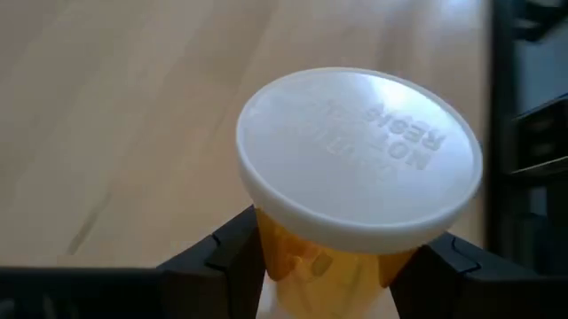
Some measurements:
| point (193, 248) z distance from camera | 0.068 m |
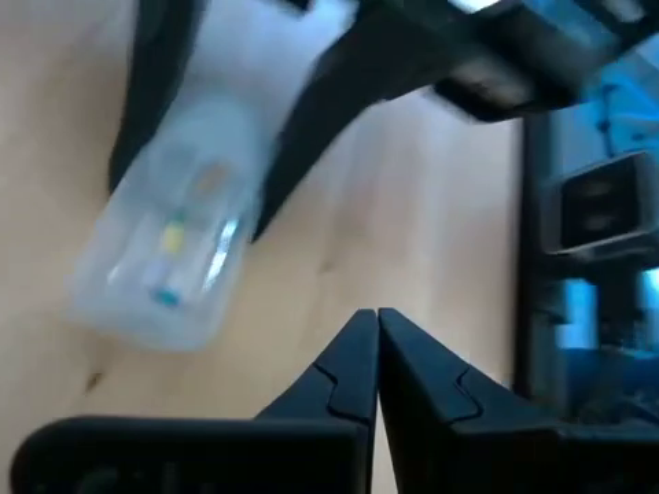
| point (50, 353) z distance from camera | 0.104 m |
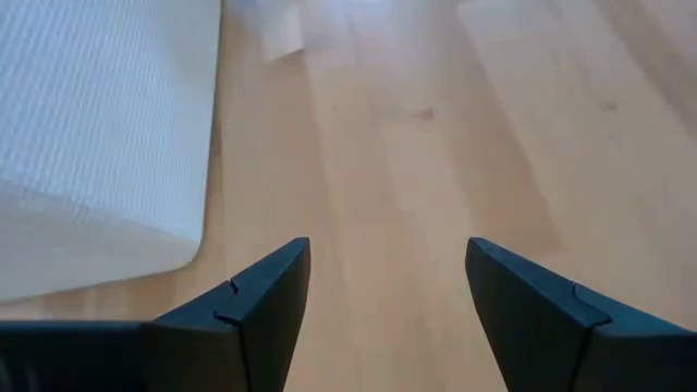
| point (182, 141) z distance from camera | 0.288 m |
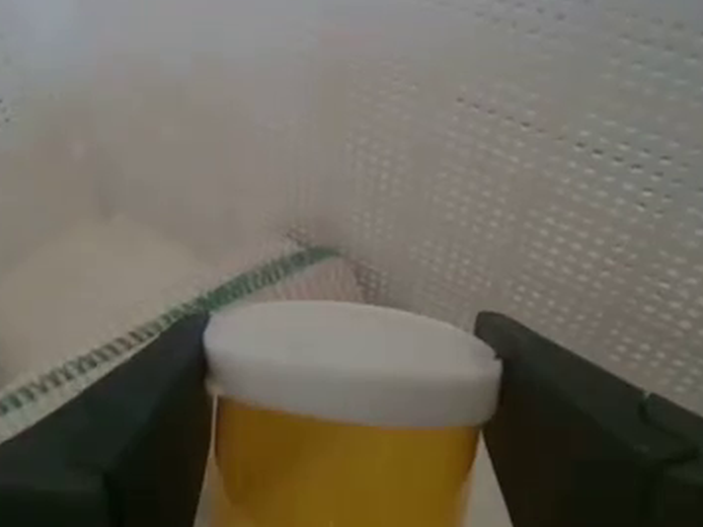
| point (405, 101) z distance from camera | 0.167 m |
